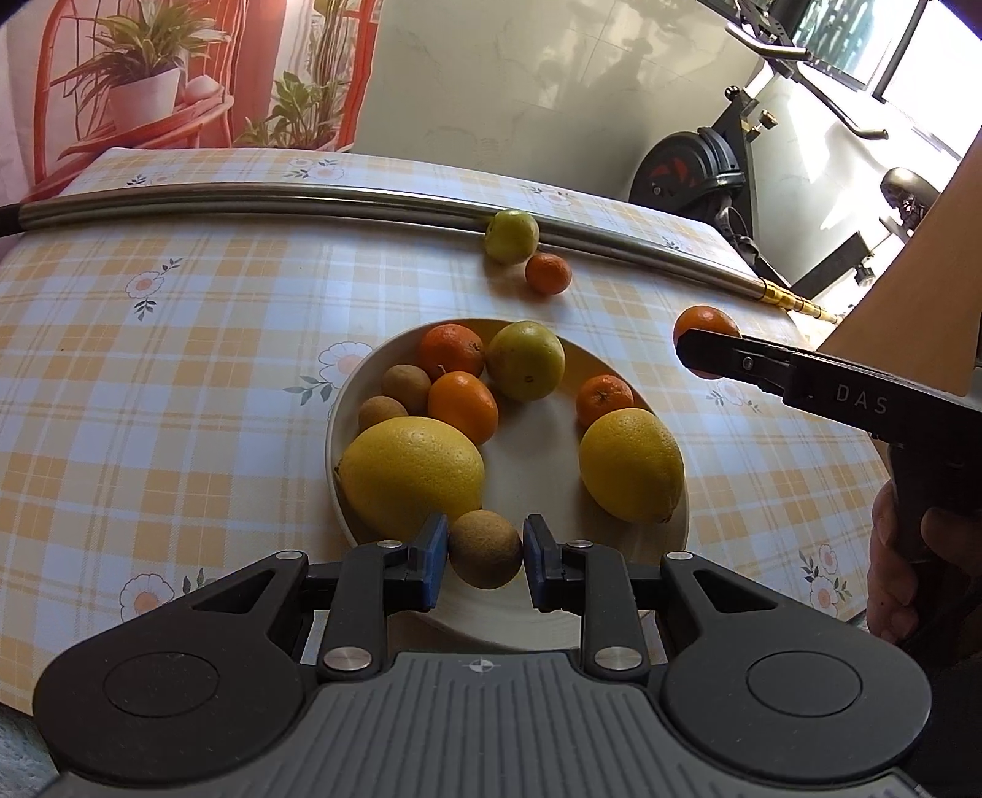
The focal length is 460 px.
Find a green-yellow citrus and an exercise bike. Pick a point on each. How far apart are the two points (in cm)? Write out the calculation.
Green-yellow citrus: pixel (526, 361), depth ≈ 25.1 cm
Exercise bike: pixel (694, 175), depth ≈ 110.5 cm
Offset across the image ≈ 89.3 cm
Depth offset = 110.5 − 25.1 = 85.4 cm
Distance = √(offset across the image² + depth offset²) = √(89.3² + 85.4²) = 123.6 cm
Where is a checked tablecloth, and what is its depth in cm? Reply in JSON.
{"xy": [154, 369], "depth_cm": 22.2}
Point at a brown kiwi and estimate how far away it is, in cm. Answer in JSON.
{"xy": [485, 548], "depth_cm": 12.9}
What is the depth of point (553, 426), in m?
0.275
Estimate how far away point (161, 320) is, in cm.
24.3
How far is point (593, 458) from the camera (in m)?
0.226
